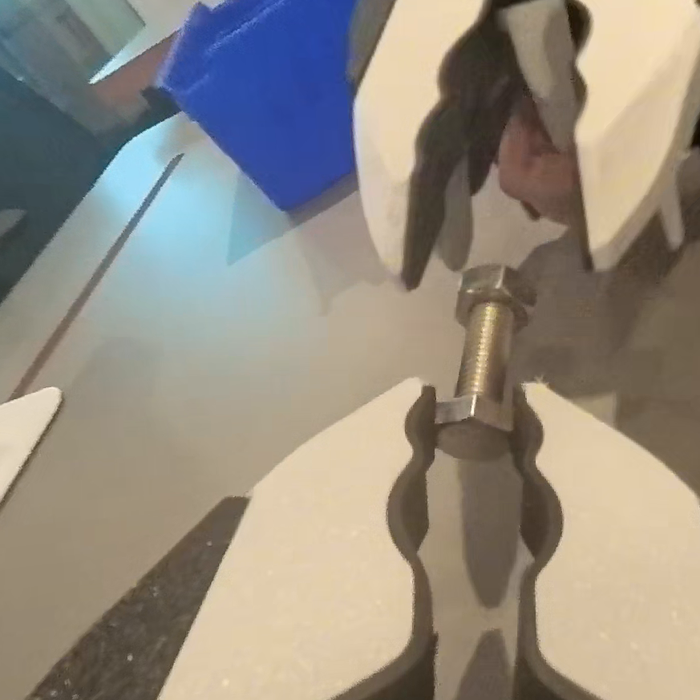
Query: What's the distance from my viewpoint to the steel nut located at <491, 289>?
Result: 13.4 centimetres
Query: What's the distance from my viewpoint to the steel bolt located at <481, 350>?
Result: 12.9 centimetres
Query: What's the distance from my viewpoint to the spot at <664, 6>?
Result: 13.3 centimetres
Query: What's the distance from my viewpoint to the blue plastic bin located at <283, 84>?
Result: 42.4 centimetres
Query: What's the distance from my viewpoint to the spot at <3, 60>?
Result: 397.6 centimetres
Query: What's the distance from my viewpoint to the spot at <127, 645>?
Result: 7.5 centimetres
